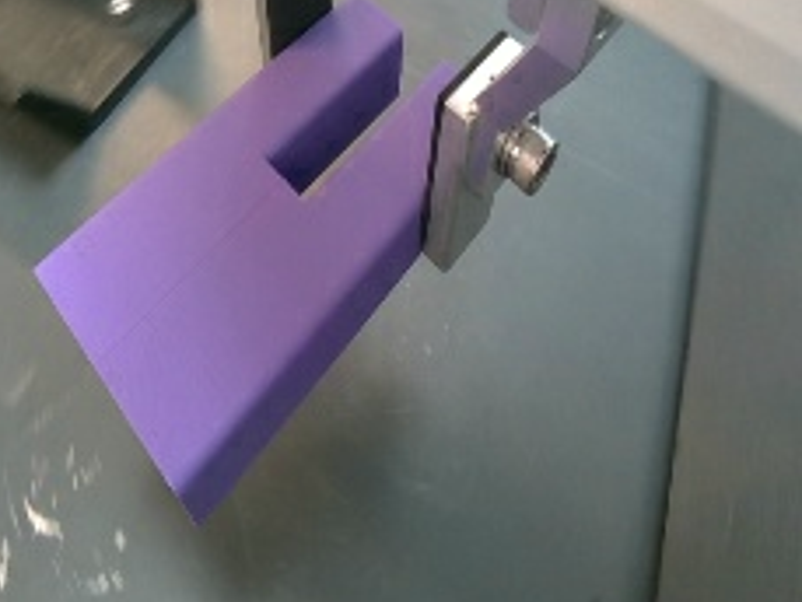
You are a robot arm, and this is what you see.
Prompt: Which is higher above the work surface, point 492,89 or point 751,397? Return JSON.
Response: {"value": "point 492,89"}

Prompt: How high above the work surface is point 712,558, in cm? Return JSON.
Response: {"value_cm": 2}

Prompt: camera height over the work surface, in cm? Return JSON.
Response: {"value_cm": 18}

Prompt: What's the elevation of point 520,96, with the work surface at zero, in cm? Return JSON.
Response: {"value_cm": 11}

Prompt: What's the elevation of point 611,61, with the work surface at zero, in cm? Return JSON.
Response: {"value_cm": 0}

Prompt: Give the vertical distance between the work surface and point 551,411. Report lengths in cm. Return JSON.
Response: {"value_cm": 0}

